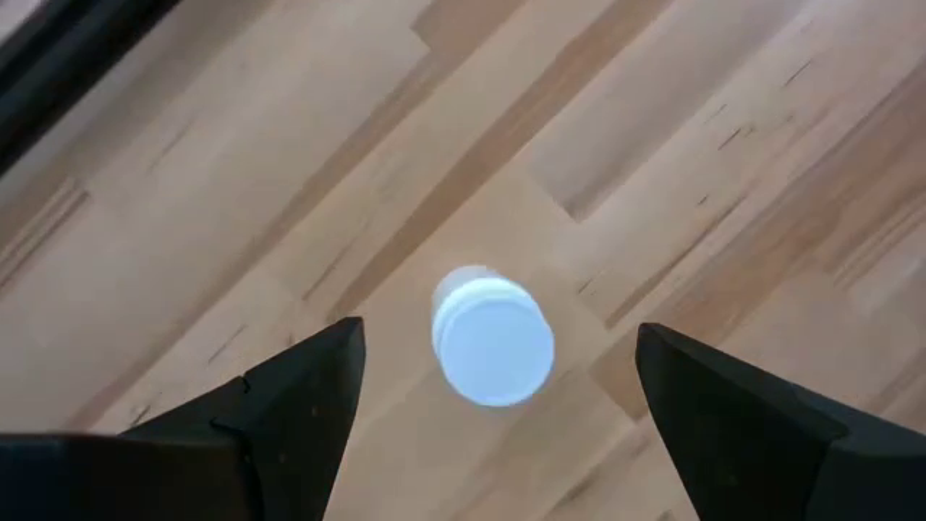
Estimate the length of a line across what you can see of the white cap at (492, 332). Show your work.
Actual size ≈ 3.5 cm
Opposite edges: (439, 359), (540, 309)
Apparent size = √((540 − 439)² + (359 − 309)²) = 113 px
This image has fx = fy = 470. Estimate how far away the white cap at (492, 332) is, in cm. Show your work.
Distance = focal length × actual size ÷ apparent size = 470 × 3.5 ÷ 113 = 14.6 cm
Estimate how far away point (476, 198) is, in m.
0.212
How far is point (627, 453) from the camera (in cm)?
22.9
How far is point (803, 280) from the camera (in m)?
0.229
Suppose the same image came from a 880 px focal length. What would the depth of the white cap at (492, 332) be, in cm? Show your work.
Distance = focal length × actual size ÷ apparent size = 880 × 3.5 ÷ 113 = 27.3 cm
